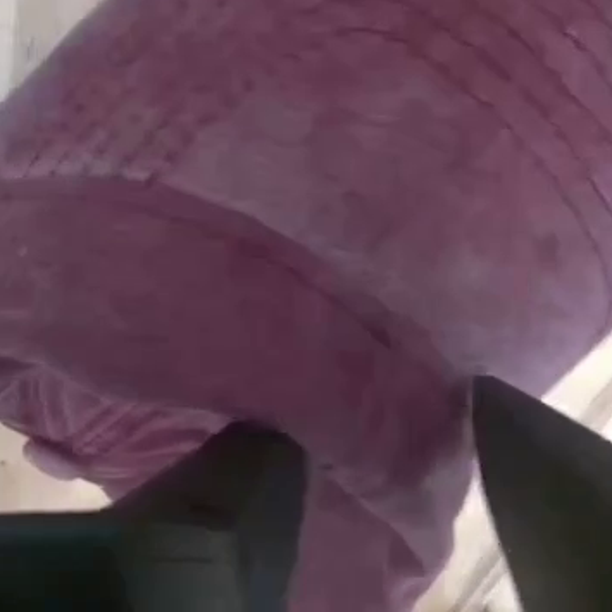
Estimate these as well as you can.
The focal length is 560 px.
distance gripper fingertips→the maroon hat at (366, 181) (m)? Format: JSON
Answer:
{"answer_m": 0.043}
